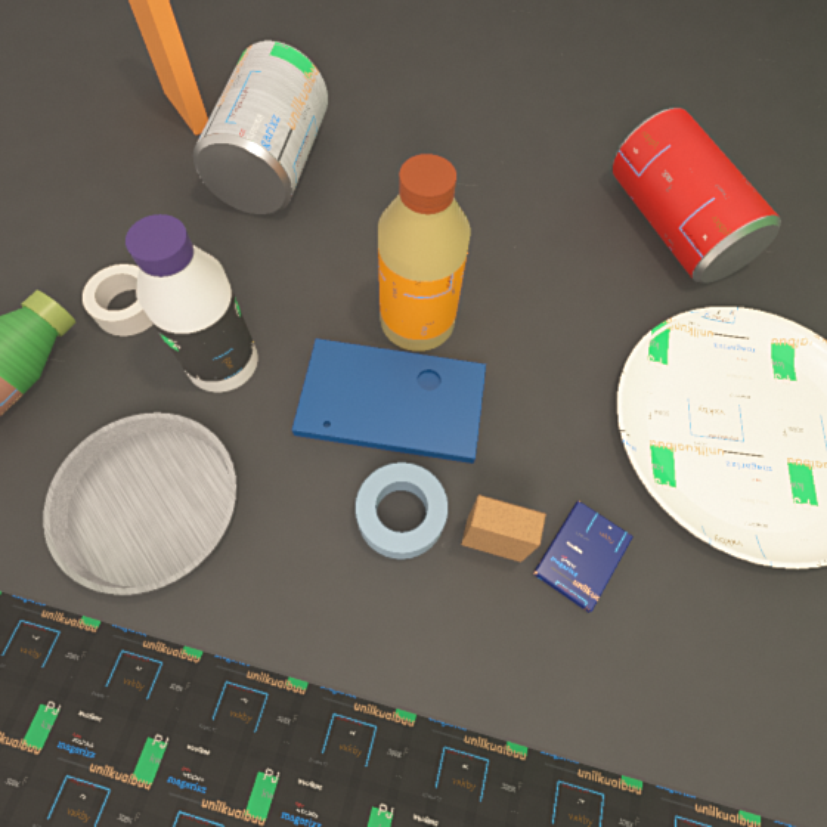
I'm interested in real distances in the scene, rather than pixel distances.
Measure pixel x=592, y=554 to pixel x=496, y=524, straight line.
8 cm
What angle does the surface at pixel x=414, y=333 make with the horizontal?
90°
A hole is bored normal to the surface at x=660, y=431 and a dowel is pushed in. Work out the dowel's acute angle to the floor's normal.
0°
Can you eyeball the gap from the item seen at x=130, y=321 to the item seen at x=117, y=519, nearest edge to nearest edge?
7 cm
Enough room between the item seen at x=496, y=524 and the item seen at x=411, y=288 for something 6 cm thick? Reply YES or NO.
YES
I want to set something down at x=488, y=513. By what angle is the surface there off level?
0°
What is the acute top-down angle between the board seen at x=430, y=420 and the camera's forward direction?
86°
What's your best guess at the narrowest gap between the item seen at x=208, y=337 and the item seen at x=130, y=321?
4 cm
